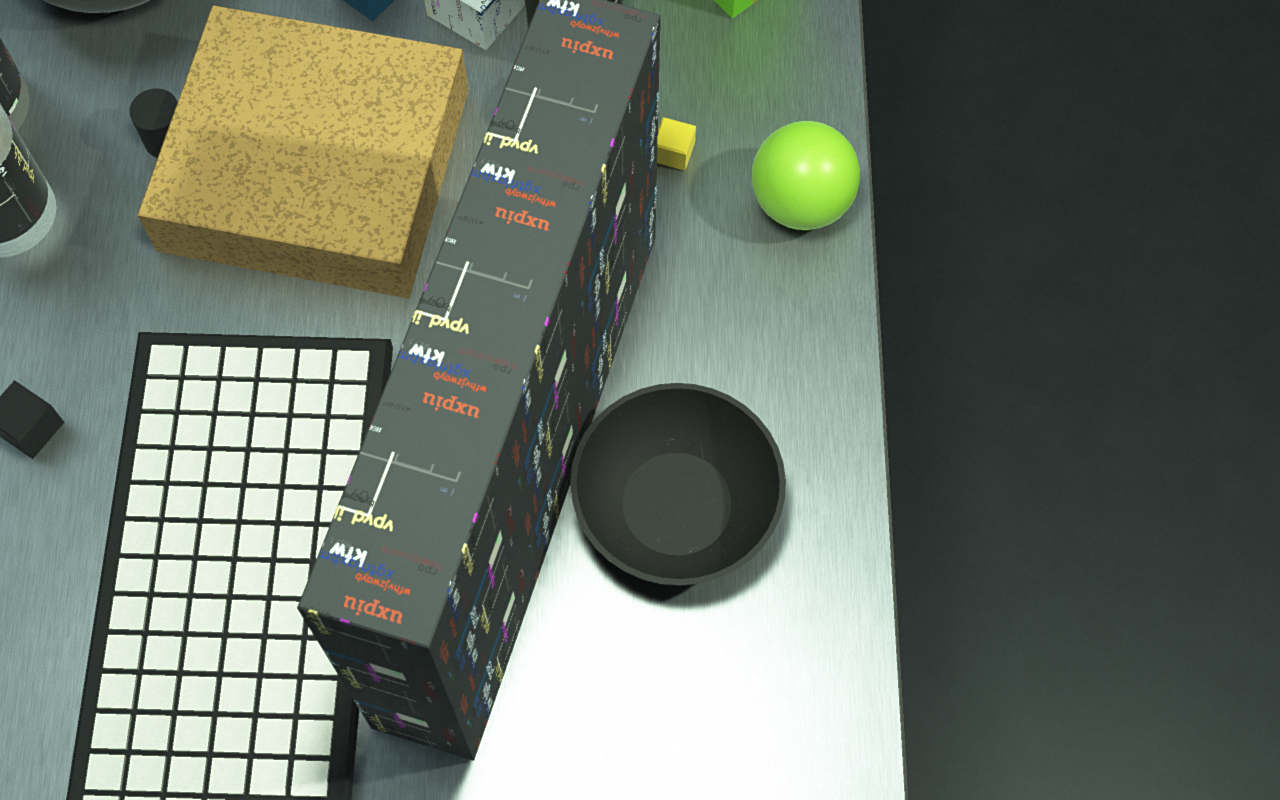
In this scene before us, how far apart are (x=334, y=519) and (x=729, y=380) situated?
0.983 feet

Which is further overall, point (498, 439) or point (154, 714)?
point (154, 714)

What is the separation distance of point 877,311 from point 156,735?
1.373 feet

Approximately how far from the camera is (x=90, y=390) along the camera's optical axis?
35.97 inches

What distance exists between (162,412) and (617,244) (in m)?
0.253

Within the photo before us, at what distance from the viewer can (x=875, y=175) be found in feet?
5.941

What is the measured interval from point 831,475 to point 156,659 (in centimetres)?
34.1

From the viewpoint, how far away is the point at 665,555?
875 millimetres

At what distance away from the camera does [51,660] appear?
2.815ft

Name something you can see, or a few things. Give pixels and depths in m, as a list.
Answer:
- box (307, 151): 0.922 m
- cube (675, 143): 0.951 m

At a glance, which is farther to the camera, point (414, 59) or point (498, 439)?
point (414, 59)

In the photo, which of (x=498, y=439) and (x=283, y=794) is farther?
(x=283, y=794)

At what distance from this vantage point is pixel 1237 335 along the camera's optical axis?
174.2cm

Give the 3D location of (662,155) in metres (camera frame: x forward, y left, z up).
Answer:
(0.957, -0.012, 0.132)

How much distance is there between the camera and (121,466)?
2.895 ft

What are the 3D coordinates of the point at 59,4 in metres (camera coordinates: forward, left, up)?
(0.966, 0.316, 0.215)

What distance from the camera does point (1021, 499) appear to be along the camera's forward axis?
1.674 meters

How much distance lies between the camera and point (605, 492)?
2.890 ft
